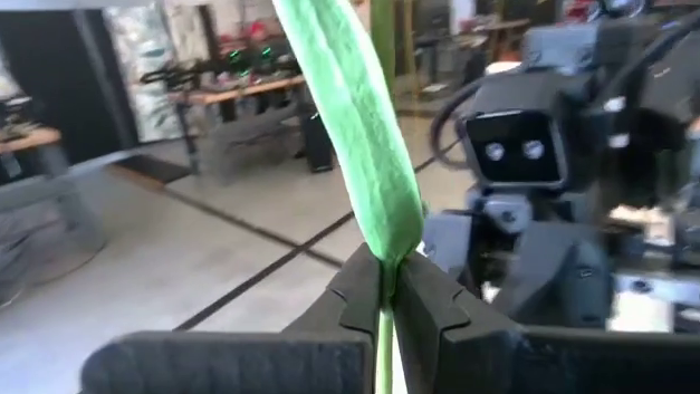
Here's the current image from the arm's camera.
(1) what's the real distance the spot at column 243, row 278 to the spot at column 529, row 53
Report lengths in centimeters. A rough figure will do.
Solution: 212
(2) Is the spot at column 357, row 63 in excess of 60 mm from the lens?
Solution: yep
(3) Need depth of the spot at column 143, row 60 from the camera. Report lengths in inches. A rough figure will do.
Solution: 172
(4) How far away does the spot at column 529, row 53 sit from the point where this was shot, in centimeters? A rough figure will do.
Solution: 20
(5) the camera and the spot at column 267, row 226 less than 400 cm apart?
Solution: yep
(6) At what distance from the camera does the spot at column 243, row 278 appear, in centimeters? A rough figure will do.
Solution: 211
